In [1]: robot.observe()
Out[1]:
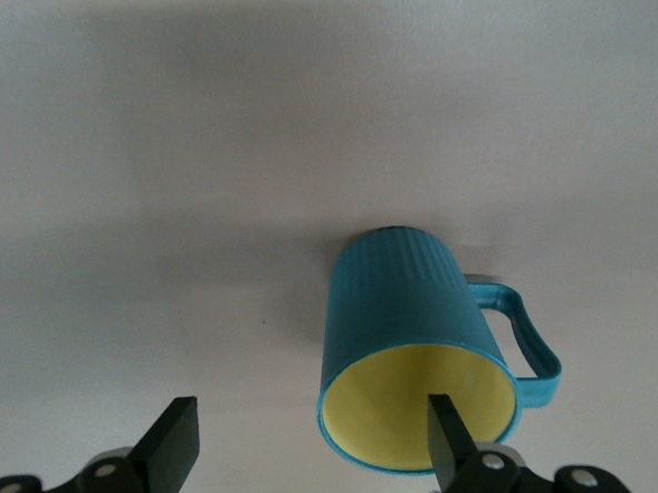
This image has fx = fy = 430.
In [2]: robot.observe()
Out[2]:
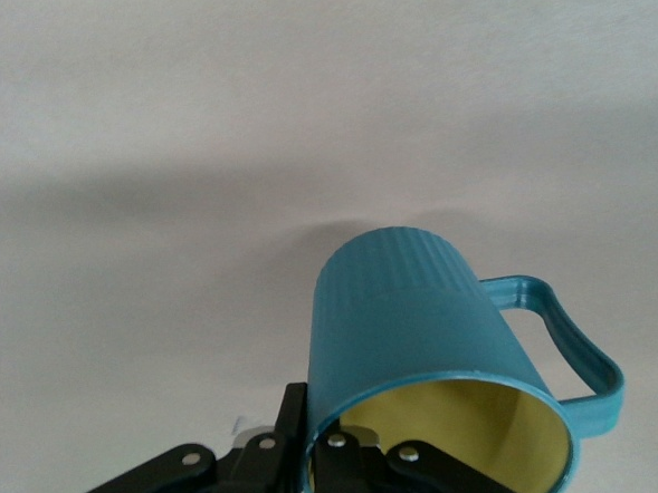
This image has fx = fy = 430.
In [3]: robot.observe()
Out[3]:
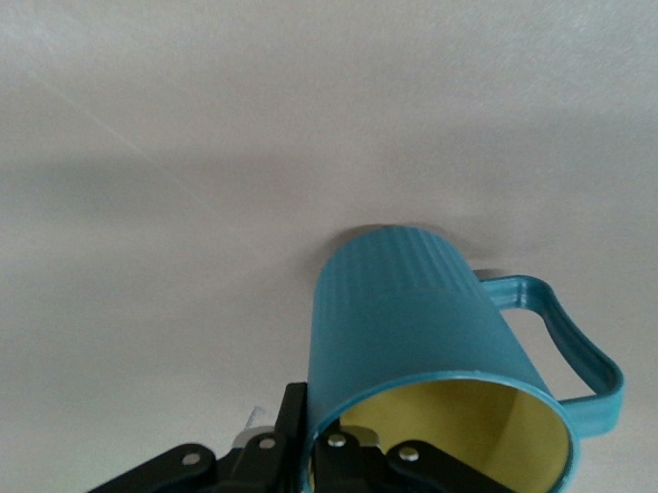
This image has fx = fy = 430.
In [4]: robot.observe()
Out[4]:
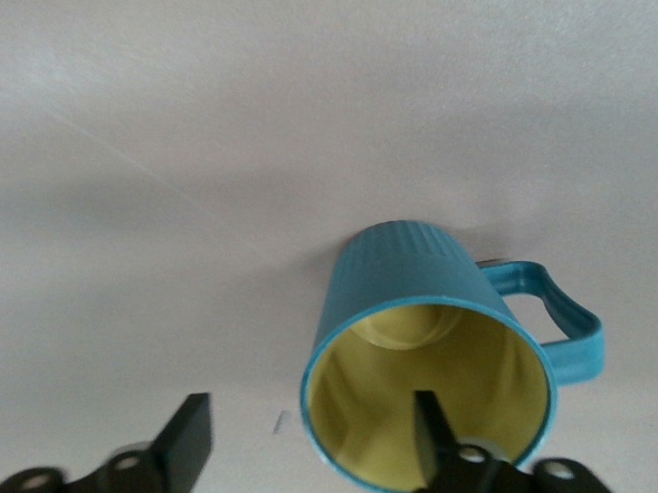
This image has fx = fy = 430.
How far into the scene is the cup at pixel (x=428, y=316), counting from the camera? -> The cup at pixel (x=428, y=316) sits about 221 mm away.
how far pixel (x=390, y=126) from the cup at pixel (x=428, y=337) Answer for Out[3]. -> The distance is about 108 mm.
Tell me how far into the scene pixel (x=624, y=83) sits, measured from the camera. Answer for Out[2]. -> Roughly 224 mm.
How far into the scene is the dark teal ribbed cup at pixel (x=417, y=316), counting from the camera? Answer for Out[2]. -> 132 mm from the camera.
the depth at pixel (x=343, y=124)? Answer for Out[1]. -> Close to 210 mm.
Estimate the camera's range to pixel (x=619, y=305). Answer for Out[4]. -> That's 227 mm.
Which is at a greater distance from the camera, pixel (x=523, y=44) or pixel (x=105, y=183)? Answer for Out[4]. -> Pixel (x=105, y=183) is more distant.
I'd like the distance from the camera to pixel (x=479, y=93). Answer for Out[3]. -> About 187 mm from the camera.
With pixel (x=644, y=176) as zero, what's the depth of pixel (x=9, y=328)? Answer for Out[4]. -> The gap is 57 mm.
